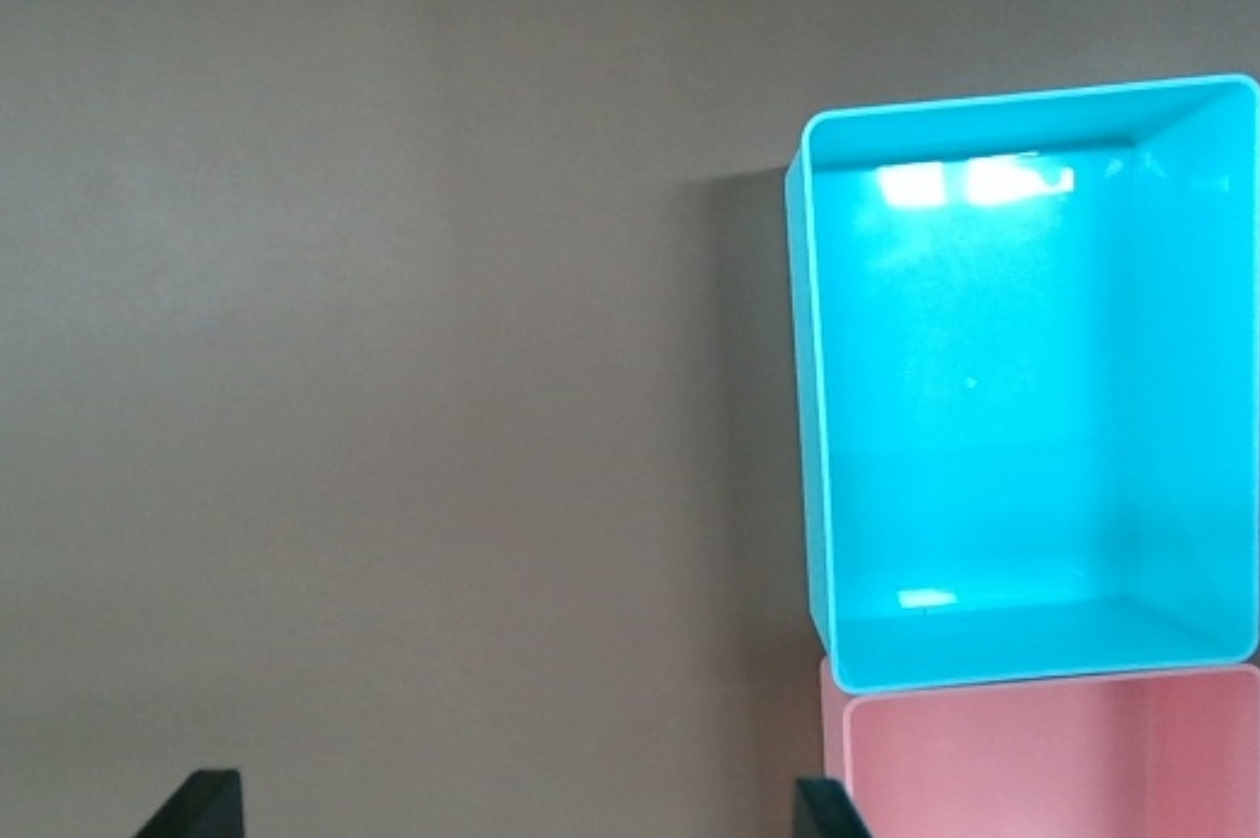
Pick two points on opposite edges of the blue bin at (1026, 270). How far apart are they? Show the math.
Actual span ~ 32.4 cm
Edge pixels: (1021, 95), (1054, 673)
Span in pixels = sqrt((1054 - 1021)**2 + (673 - 95)**2) = 579 px
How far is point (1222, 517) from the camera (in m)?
0.536
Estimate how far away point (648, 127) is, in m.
0.587
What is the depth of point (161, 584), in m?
0.628
